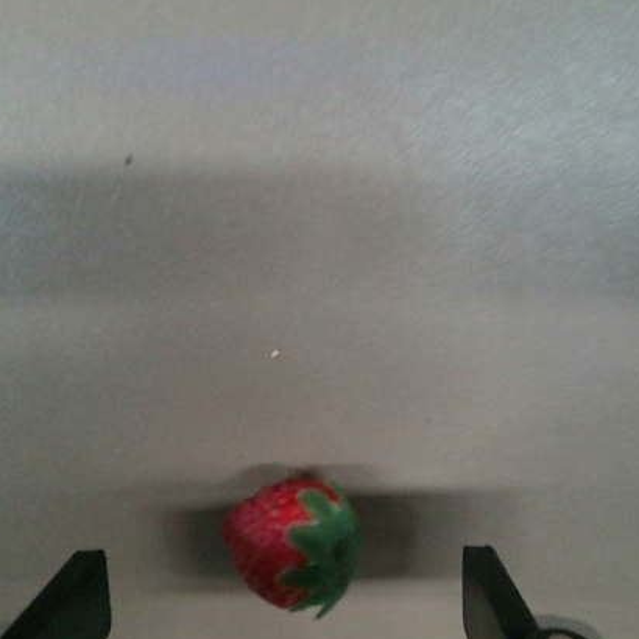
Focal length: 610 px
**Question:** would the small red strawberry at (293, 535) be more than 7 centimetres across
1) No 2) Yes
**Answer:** 1

